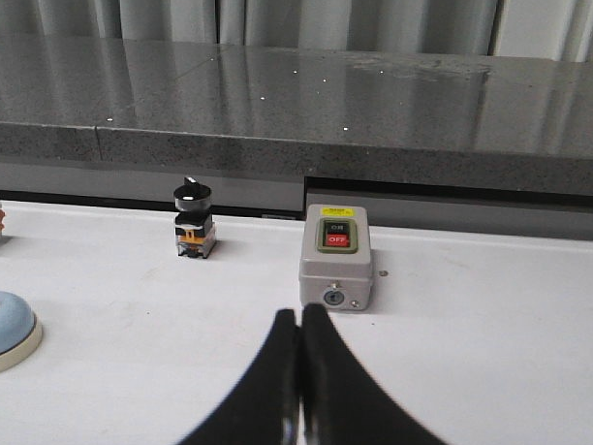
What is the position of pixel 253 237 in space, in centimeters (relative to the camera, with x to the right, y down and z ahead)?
(-4.4, 1.5, 48.7)

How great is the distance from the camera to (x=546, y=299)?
0.394m

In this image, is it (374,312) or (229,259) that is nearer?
(374,312)

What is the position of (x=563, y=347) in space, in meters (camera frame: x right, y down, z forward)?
(0.192, 0.090, 0.344)

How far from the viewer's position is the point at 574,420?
0.289 m

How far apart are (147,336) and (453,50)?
931 millimetres

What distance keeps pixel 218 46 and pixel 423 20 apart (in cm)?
43.8

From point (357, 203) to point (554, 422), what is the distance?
0.268 m

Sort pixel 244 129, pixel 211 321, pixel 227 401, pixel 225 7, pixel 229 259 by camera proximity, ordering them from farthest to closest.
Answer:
pixel 225 7 > pixel 244 129 > pixel 229 259 > pixel 211 321 > pixel 227 401

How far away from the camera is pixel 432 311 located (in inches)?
14.95

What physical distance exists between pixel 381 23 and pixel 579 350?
0.844 meters

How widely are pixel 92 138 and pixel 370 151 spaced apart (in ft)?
0.975

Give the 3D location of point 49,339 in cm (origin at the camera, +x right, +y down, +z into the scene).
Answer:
(-17.9, 8.5, 35.2)

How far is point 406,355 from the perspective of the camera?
0.337 metres

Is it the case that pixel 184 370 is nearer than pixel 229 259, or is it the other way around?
pixel 184 370

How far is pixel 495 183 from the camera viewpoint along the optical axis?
45.3 cm

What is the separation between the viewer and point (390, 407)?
0.239 ft

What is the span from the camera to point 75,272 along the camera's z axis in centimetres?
42.9

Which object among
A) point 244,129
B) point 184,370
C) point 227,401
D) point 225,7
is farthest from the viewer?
point 225,7

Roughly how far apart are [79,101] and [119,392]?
41.5cm

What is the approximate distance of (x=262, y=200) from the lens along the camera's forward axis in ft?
1.691

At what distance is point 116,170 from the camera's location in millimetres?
536

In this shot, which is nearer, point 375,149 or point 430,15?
point 375,149
